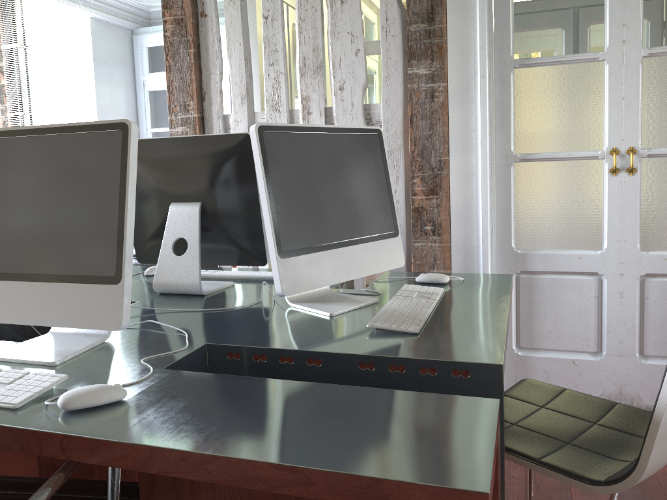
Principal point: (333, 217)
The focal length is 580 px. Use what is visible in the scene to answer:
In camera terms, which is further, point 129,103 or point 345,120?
point 129,103

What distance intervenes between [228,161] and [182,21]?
157 centimetres

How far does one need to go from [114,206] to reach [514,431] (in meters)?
1.05

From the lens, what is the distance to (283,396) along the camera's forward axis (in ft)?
3.13

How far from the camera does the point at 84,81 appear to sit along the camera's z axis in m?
6.24

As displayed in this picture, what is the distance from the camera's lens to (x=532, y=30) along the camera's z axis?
8.21ft

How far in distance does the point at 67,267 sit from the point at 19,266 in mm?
126

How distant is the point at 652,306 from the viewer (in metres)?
2.46

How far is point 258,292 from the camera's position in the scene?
1753 millimetres

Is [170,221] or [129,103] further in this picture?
[129,103]

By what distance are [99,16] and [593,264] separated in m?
5.73

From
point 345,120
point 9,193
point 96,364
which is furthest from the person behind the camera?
point 345,120

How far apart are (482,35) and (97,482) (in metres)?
2.18

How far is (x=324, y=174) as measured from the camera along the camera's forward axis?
1.50m

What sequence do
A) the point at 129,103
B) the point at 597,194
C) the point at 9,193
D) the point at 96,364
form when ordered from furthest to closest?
the point at 129,103, the point at 597,194, the point at 9,193, the point at 96,364

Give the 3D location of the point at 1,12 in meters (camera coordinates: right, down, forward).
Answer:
(-1.96, -1.21, 3.41)

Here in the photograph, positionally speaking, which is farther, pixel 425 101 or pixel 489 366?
pixel 425 101

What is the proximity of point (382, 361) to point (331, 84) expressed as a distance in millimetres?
1914

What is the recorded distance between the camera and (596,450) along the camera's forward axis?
4.22 ft

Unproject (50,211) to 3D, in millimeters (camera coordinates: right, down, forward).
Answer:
(-583, -13, 1189)

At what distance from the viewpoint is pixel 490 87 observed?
99.3 inches

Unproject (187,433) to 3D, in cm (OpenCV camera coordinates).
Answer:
(-21, 31, 83)

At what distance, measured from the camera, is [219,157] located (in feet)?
5.67
